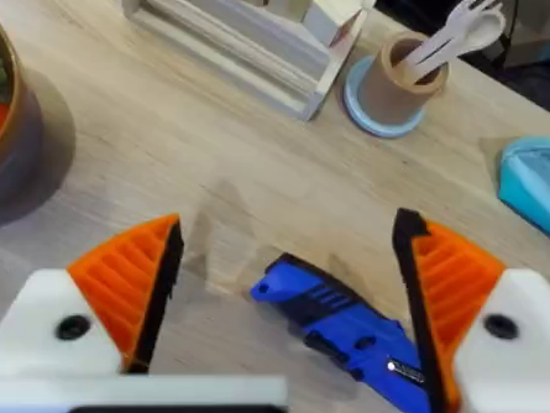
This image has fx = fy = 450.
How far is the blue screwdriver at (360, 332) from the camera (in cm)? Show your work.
Actual span ≈ 4.9 cm
Edges: (338, 365), (376, 310)
Span in pixels = √((376 − 338)² + (365 − 310)²) = 67 px
Depth = focal length × actual span ÷ span in pixels = 450 × 4.9 ÷ 67 = 32.9 cm
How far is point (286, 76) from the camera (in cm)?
37.9
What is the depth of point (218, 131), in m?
0.38
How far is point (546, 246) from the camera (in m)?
0.43
